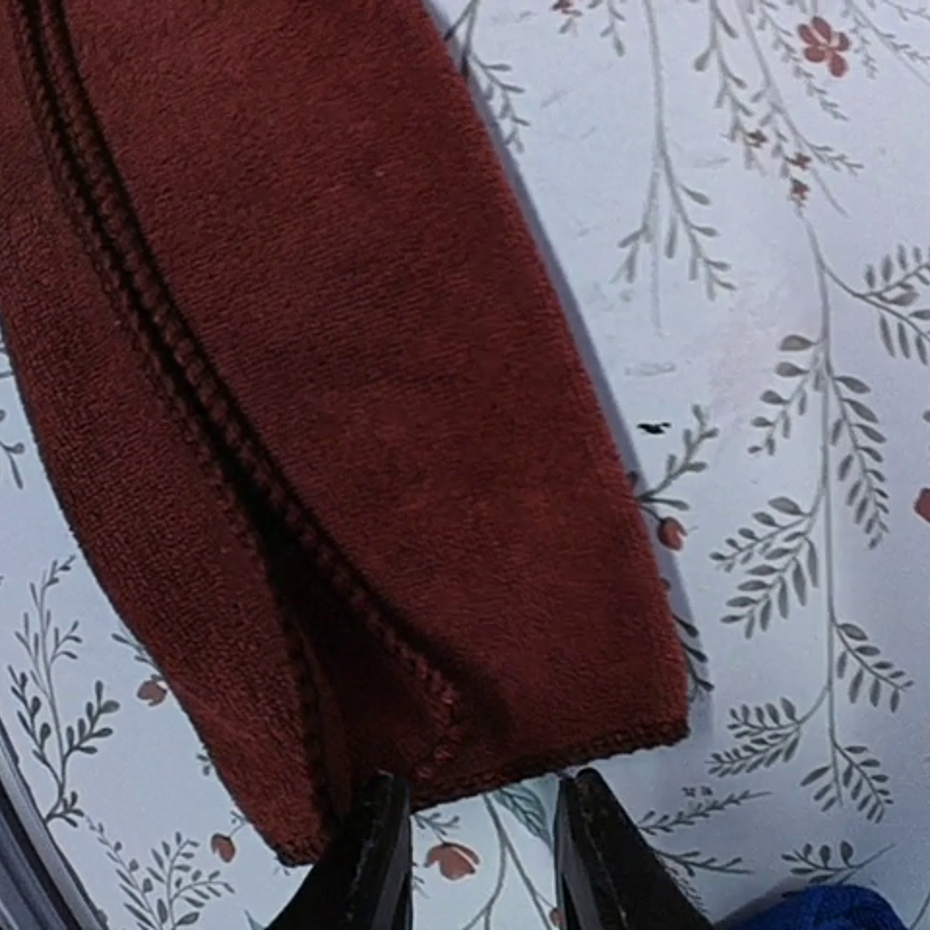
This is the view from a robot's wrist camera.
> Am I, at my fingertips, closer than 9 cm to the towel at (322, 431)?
Yes
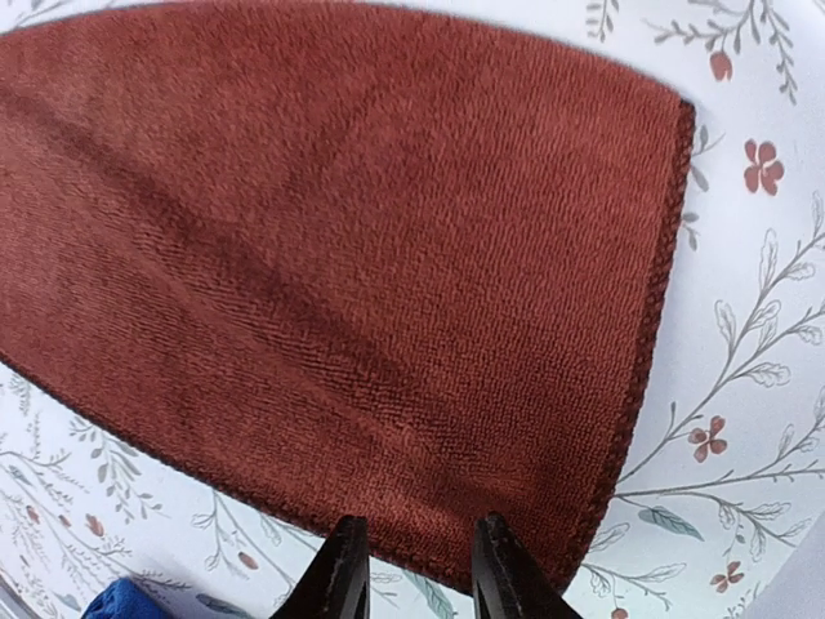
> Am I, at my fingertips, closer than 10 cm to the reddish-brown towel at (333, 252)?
Yes
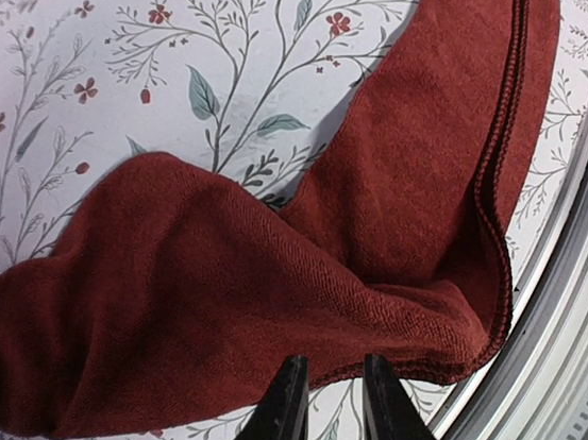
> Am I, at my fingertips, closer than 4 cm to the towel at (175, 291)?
No
